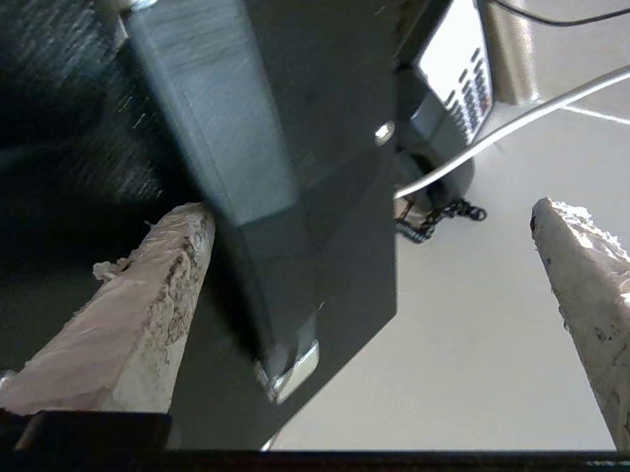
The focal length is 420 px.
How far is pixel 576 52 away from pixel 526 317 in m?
0.260

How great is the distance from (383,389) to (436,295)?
0.406 feet

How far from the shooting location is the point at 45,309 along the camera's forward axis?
0.381ft

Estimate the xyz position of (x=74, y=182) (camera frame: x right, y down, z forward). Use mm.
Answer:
(-60, -13, 109)

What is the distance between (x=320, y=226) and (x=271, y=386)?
72 mm

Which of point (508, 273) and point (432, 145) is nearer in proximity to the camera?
point (432, 145)

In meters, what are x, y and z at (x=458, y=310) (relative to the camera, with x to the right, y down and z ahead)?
(0.160, 0.083, 0.464)

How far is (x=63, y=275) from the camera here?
11.6 cm

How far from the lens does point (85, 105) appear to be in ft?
0.339

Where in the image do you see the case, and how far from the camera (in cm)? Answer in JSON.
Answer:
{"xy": [325, 217], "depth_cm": 15.8}

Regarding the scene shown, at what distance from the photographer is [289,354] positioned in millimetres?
175

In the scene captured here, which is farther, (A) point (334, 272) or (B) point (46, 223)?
(A) point (334, 272)

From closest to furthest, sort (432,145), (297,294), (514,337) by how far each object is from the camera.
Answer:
1. (297,294)
2. (432,145)
3. (514,337)

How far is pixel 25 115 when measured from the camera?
3.80 inches

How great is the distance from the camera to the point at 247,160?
120mm

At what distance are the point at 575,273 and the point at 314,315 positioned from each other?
4.32 inches

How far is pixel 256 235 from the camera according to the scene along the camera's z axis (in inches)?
5.22

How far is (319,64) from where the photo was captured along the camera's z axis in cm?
12.9
